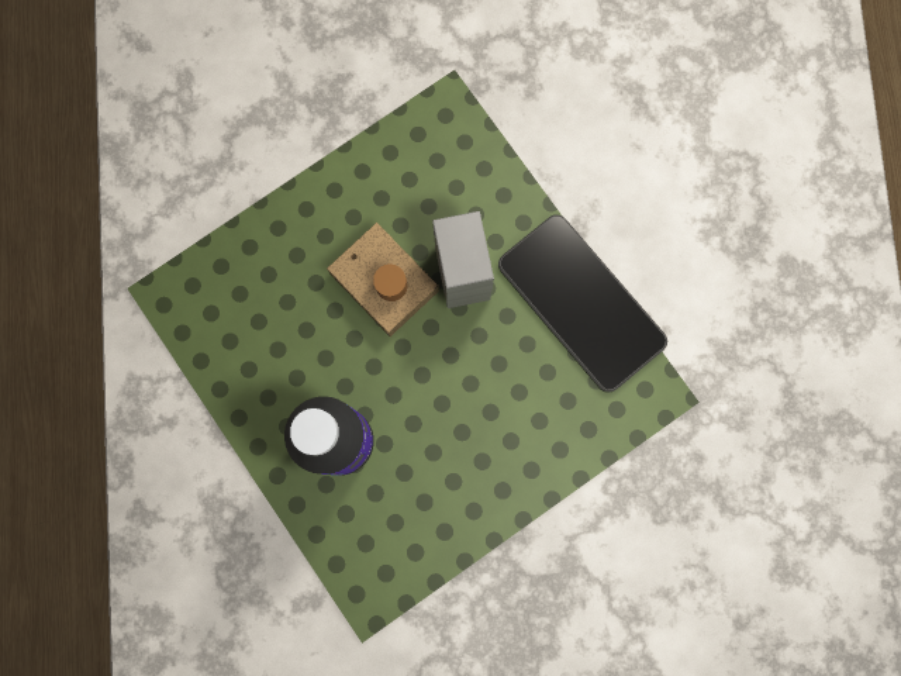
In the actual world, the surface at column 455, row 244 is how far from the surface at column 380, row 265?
0.087 metres
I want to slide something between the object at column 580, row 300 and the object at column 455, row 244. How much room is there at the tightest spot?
0.012 metres
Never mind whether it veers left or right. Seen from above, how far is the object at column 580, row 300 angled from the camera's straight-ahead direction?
36 deg
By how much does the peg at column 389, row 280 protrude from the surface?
0.023 metres
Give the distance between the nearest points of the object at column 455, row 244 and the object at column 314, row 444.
0.110 metres
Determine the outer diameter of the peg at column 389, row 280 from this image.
0.025 metres
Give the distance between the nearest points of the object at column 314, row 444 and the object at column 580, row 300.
0.159 metres
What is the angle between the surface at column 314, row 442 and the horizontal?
0 deg
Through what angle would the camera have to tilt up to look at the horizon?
82 deg
